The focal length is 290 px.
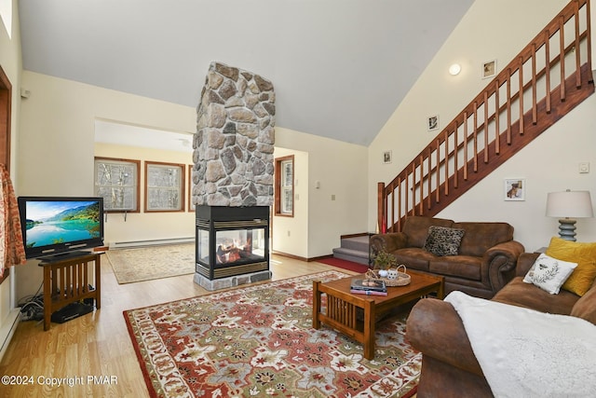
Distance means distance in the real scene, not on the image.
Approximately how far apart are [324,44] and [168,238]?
233 inches

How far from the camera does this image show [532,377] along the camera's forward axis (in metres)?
0.99

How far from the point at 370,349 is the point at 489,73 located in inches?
196

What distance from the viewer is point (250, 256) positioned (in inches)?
166

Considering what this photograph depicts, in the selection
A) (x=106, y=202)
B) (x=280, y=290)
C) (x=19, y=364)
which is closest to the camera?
(x=19, y=364)

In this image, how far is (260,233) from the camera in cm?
434

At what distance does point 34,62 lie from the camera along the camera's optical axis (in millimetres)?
3018

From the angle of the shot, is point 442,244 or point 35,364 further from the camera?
point 442,244

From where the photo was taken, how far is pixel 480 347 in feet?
3.57

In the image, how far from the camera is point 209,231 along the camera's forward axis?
3.84 meters

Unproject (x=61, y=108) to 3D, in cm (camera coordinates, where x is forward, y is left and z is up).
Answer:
(324, 265, 101)

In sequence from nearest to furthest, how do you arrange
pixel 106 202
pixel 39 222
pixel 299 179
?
pixel 39 222
pixel 299 179
pixel 106 202

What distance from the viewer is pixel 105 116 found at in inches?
138

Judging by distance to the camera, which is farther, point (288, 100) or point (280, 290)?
point (288, 100)

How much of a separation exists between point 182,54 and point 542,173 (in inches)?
191

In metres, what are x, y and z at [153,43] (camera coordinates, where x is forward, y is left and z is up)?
(3.31, 1.66, 1.78)

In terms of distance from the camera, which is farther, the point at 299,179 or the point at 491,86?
the point at 299,179

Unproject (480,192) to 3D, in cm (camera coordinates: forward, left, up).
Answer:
(428, -271, 10)

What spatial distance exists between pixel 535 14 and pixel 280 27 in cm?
400

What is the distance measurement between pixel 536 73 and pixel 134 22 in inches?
210

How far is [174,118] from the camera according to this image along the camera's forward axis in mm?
3988

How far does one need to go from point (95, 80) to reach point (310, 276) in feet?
12.3

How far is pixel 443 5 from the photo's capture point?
4637 millimetres
